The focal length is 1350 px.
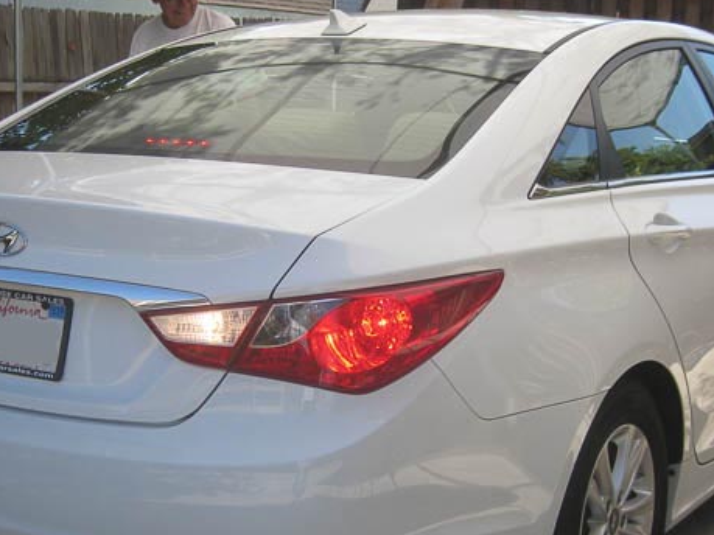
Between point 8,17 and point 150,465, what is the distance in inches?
198

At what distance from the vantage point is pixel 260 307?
8.90 ft

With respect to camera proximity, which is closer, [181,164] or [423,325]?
[423,325]

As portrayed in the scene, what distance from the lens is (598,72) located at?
3.78m

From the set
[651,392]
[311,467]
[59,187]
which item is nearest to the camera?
[311,467]

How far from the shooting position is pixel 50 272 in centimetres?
292

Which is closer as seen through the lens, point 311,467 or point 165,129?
point 311,467

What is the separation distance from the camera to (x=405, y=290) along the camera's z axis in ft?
9.17

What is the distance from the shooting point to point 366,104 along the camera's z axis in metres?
3.56

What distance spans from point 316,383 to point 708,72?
237cm

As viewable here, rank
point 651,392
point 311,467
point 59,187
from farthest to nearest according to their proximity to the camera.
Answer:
point 651,392 > point 59,187 > point 311,467

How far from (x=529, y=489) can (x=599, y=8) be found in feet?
21.8

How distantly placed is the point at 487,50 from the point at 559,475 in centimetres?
126

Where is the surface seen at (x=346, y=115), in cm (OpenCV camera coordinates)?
(-3, -39, 352)

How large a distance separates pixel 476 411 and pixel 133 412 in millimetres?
729

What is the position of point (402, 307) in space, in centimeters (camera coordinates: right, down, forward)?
(9, 8, 278)

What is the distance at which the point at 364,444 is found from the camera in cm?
268

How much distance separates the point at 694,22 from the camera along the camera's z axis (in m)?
8.93

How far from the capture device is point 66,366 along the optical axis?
2.89 metres

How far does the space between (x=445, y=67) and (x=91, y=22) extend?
4753 millimetres

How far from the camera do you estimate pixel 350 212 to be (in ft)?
9.52

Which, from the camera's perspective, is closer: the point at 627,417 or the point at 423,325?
the point at 423,325

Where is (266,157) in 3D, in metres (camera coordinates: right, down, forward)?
(-0.22, -0.27, 3.34)
